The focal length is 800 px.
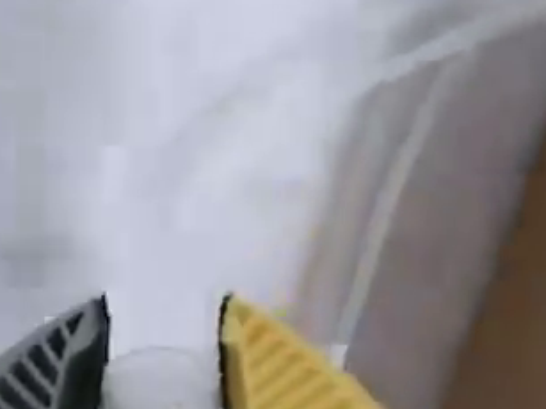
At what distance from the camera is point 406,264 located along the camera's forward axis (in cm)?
17.2

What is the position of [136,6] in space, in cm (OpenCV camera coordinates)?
(-2.4, -3.5, 13.9)

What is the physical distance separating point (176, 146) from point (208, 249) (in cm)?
2.3

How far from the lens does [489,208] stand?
0.172m

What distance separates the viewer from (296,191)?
15.8 centimetres

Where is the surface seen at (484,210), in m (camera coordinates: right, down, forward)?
(0.043, 0.001, 0.172)

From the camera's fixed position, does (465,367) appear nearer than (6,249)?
No

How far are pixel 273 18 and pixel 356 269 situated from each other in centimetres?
5.6

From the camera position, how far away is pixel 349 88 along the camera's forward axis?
0.152 m

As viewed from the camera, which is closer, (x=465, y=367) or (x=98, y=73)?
(x=98, y=73)

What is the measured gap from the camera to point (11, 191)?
0.147 meters

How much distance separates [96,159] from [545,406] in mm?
102

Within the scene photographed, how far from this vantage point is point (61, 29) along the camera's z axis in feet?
0.453

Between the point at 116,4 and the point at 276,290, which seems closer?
the point at 116,4

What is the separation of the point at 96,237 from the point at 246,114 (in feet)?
0.124

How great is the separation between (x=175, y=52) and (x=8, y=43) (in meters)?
0.030

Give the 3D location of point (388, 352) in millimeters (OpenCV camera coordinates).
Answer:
(25, 33, 182)

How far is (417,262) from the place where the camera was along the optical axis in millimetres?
173

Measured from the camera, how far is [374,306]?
0.175 metres

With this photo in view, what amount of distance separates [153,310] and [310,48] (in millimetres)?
61

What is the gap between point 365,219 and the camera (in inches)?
6.48
